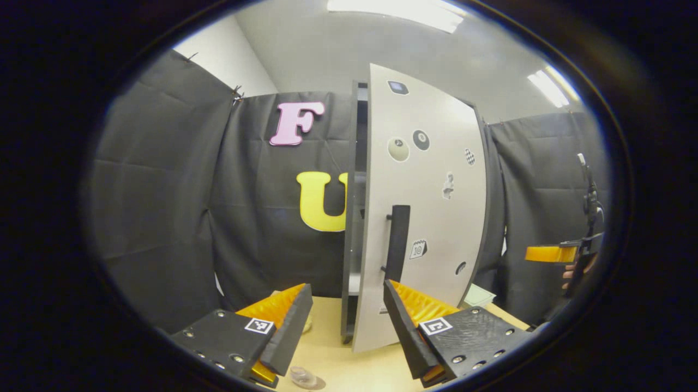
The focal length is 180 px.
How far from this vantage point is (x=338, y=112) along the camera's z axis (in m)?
0.880

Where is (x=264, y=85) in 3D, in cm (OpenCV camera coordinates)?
(-112.3, -173.9, 166.5)

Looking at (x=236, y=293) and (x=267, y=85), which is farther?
(x=267, y=85)

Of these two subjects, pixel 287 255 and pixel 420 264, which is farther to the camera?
pixel 287 255

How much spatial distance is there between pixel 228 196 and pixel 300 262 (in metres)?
0.544

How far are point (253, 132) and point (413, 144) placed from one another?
2.908ft

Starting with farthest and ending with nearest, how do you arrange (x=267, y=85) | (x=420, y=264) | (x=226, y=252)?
(x=267, y=85) > (x=226, y=252) > (x=420, y=264)

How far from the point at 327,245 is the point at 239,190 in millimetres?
560

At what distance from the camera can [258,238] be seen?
79.2cm

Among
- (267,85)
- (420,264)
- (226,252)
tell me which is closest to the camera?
(420,264)

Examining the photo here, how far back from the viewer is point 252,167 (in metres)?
0.809

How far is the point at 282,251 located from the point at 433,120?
34.31 inches

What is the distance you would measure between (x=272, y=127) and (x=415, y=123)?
80.2 centimetres

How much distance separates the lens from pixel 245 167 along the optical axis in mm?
802

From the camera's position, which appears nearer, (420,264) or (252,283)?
(420,264)

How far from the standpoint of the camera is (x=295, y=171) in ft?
2.735

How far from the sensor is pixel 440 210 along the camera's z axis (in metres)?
0.363

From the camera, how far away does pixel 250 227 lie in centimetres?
78.3

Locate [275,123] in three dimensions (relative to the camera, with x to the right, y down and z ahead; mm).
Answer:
(-412, -491, 842)

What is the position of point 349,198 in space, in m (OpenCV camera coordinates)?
(0.004, -0.001, 0.393)

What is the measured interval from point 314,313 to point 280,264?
340mm

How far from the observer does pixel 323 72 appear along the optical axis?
1.768m

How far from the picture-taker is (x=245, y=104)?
2.698 ft
